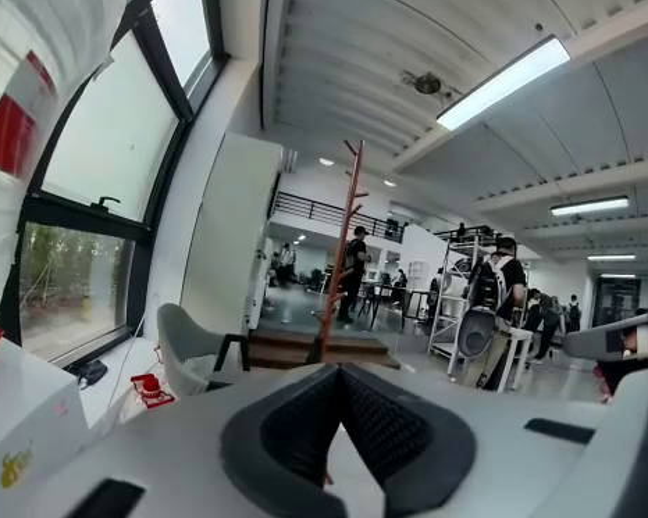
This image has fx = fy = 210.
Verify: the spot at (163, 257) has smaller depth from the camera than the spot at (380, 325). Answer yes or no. Yes
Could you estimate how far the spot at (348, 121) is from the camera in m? Approx. 2.30 metres
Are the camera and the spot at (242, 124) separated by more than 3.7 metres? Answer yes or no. No
